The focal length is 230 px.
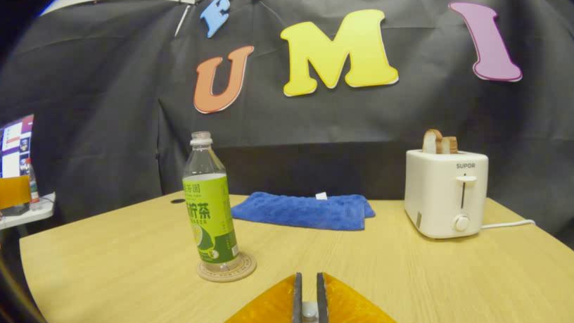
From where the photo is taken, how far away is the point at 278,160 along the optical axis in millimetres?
768

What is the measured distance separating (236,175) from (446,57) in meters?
0.83

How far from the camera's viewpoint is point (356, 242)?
0.35 metres

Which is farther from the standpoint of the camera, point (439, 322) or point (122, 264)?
point (122, 264)

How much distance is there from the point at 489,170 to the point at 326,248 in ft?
1.73

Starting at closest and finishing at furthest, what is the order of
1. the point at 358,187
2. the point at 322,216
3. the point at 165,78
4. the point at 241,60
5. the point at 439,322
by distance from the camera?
the point at 439,322, the point at 322,216, the point at 358,187, the point at 241,60, the point at 165,78

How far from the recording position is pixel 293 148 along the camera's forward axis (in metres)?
0.74

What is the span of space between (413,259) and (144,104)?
1.35 meters

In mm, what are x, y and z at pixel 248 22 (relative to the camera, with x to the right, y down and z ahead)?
(-186, -726, 865)

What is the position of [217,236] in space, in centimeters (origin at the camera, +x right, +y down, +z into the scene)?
(-8.9, 10.2, 26.7)

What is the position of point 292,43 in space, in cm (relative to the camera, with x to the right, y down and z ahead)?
(0.9, -48.3, 73.0)

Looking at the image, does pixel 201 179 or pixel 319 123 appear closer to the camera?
pixel 201 179

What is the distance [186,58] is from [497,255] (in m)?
1.47

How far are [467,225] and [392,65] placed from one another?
20.13 inches

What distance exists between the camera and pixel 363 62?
605 millimetres

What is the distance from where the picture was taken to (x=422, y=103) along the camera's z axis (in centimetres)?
52.7

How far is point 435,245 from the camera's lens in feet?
0.97

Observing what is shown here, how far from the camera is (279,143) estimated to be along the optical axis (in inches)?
29.86

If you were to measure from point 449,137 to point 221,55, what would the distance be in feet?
3.14

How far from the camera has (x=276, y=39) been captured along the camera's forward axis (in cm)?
77.2

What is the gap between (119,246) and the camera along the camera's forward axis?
355 millimetres

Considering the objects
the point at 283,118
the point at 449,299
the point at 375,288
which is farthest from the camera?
the point at 283,118
